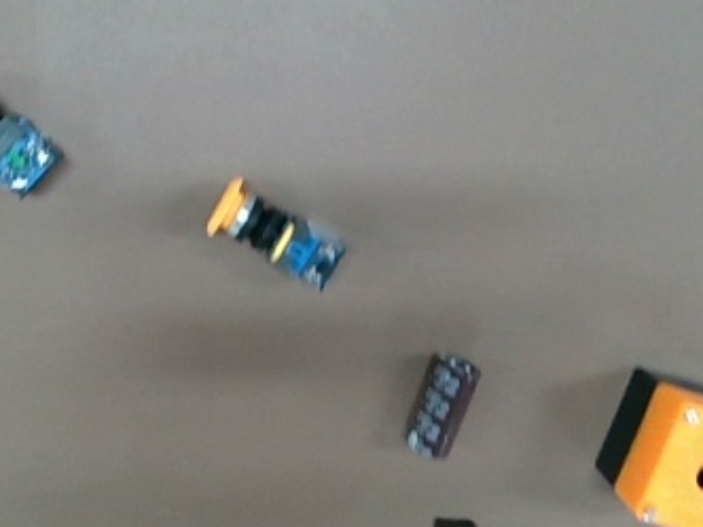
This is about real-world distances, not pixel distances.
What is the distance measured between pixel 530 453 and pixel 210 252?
0.833 ft

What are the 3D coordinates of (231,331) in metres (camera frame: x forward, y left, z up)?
(0.526, 0.078, -0.044)

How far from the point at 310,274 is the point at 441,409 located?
12.2 centimetres

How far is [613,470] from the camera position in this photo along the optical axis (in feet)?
1.820

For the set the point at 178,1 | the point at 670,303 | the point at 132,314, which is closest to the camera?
the point at 178,1

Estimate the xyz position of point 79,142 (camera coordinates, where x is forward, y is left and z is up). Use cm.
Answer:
(48.8, 16.8, 7.4)

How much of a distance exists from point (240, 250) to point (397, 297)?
10.5 centimetres

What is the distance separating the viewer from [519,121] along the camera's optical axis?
1.693 ft

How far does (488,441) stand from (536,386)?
49 mm

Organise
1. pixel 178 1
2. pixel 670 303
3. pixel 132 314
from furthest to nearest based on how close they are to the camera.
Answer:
1. pixel 670 303
2. pixel 132 314
3. pixel 178 1

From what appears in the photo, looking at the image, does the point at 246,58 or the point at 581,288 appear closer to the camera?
the point at 246,58

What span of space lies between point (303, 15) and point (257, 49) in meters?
0.034

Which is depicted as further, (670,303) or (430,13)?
(670,303)

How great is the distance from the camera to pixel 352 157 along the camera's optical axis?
0.509 meters

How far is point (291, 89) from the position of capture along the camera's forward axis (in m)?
0.495

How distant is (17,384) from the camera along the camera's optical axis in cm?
51.8

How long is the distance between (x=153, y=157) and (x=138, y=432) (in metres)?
0.184

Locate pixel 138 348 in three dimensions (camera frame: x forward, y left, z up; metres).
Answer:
(0.522, 0.138, -0.055)

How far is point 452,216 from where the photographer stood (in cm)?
52.5

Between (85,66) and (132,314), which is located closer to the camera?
(85,66)

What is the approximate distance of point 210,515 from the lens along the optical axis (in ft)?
1.822

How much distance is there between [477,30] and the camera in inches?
19.69

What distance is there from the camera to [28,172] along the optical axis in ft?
1.513
